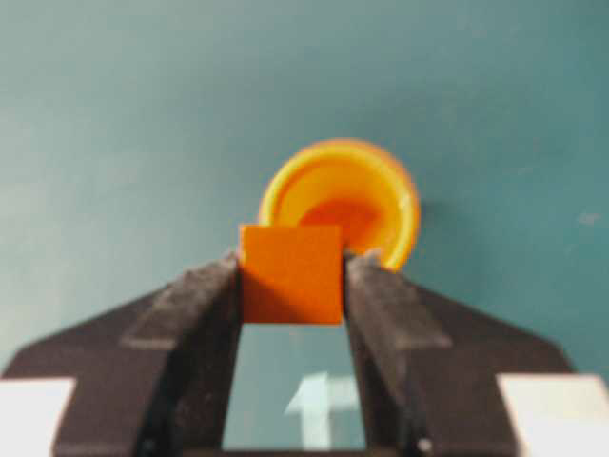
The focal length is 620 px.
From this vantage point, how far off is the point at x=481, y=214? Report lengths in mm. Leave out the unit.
272
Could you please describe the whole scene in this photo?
A dark gripper reaches in from the bottom of the view with an orange block between its fingers. Just beyond the block is a round yellow-orange cup or bowl on a blue-green surface. A white mark is also visible on the surface near the bottom, and the image is rather blurry.
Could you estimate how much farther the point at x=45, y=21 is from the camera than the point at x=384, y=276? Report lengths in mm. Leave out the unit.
177
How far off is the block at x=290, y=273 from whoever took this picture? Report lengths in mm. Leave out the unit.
145
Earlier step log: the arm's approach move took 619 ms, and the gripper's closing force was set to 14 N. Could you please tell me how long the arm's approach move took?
The arm's approach move took 619 ms.
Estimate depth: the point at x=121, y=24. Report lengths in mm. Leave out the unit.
298
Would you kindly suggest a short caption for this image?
Gripper with orange block near a yellow cup
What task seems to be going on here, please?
Placing an orange block in a cup
